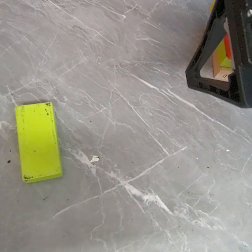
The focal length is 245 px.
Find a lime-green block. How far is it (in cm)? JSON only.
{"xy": [37, 142], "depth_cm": 20.4}
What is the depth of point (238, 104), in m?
0.145
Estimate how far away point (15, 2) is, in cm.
24.6
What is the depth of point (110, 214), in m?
0.216
